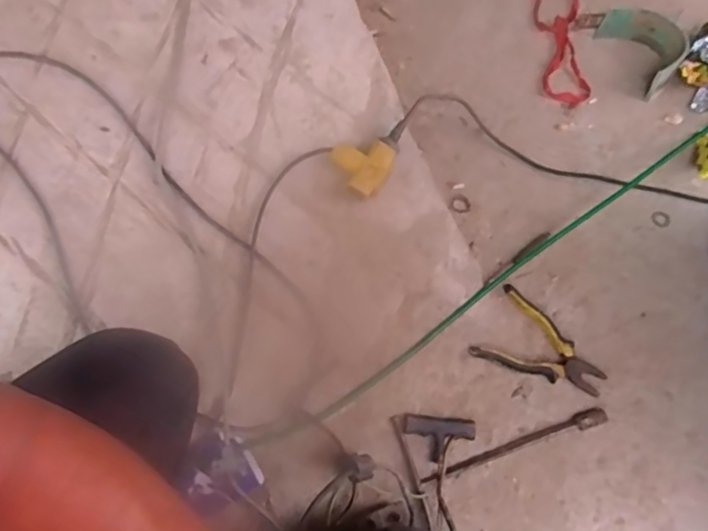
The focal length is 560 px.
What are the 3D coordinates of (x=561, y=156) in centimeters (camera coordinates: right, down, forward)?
(35.6, -18.6, 96.0)

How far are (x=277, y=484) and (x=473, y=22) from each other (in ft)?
2.951

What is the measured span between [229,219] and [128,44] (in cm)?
31.6

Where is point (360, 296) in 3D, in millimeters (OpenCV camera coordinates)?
(9, 45, 807)

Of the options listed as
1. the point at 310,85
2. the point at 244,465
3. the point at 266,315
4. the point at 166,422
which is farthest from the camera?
the point at 310,85

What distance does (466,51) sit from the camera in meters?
1.058

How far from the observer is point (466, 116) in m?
0.988

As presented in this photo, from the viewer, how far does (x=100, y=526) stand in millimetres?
349

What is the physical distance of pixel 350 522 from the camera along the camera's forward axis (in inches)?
27.64

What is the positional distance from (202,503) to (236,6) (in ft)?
2.412

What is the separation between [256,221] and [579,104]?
24.81 inches

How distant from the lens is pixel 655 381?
80.9 cm

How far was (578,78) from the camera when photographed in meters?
1.028

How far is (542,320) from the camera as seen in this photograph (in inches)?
32.42

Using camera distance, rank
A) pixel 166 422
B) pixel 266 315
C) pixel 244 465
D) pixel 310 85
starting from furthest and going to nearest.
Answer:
pixel 310 85 > pixel 266 315 > pixel 244 465 > pixel 166 422

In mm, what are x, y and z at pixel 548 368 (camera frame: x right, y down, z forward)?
(276, 147, 795)

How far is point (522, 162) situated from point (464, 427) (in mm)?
463

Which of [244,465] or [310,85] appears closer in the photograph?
[244,465]

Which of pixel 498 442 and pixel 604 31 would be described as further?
pixel 604 31

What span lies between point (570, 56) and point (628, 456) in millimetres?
712

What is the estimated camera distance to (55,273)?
0.772 m

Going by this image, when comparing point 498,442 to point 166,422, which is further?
point 498,442

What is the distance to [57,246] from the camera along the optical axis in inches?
30.68
